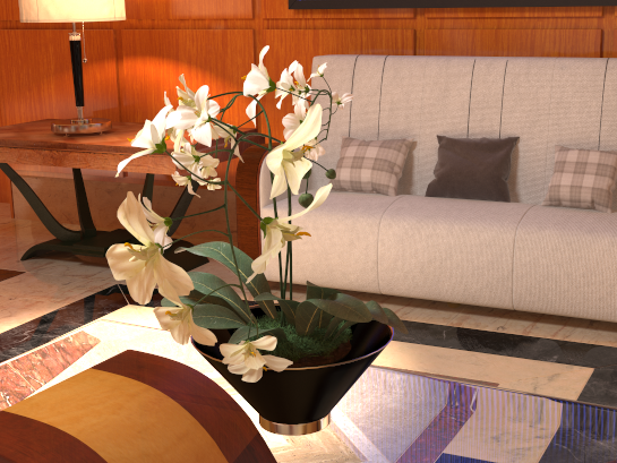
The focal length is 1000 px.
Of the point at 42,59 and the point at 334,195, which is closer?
the point at 334,195

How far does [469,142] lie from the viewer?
156 inches

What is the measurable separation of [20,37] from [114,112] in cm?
68

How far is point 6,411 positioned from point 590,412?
1014 mm

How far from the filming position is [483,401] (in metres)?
1.76

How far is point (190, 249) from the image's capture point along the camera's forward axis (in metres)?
1.73

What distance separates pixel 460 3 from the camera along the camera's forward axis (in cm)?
418

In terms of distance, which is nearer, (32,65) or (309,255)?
(309,255)

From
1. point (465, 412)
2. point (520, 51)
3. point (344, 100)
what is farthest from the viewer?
point (520, 51)

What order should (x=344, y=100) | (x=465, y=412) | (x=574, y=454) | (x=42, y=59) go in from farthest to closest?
(x=42, y=59)
(x=344, y=100)
(x=465, y=412)
(x=574, y=454)

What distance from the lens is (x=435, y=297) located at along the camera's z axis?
3778mm

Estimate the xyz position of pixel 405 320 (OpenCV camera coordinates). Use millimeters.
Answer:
(365, 336, 3748)

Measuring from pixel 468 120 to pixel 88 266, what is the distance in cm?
186

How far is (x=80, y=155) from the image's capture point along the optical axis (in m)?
4.20

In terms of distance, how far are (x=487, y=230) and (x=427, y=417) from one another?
2014mm

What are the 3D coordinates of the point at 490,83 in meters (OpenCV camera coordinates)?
(0.72, -0.59, 3.97)

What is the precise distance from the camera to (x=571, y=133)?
151 inches

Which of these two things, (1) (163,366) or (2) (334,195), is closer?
(1) (163,366)

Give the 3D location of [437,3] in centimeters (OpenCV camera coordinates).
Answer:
(54, -96, 422)

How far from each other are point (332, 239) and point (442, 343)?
66 cm

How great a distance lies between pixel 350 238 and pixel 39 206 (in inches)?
62.6

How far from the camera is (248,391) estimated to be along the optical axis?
1583 millimetres

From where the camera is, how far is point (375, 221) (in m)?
3.83
